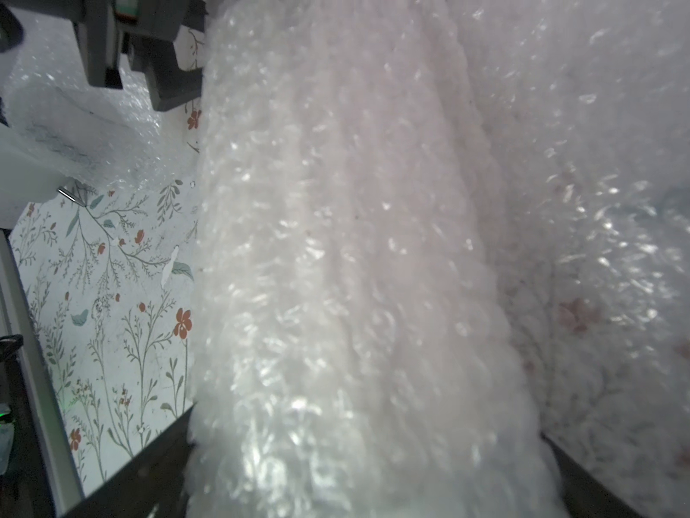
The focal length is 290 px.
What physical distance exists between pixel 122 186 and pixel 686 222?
0.374 meters

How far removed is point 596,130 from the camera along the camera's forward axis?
117mm

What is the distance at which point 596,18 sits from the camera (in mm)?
126

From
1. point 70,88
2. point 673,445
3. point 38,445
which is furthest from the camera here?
point 38,445

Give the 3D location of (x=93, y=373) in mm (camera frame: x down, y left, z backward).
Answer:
(85, 201, -238)

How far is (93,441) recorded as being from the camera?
219mm

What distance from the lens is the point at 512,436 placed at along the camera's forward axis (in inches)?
2.52

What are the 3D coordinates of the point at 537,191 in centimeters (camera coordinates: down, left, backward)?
(-2.7, -8.4, -12.2)

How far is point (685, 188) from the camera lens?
0.101 meters

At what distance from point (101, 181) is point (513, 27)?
1.107ft

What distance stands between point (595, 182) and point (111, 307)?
332mm

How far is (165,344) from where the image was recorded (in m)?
0.207

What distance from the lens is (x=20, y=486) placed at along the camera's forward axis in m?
0.229

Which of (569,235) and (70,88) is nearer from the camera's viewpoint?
(569,235)

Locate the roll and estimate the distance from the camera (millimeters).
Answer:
[345,269], 60 millimeters

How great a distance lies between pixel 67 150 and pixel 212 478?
293 millimetres

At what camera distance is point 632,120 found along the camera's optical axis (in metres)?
0.112

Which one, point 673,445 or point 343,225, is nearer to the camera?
point 343,225
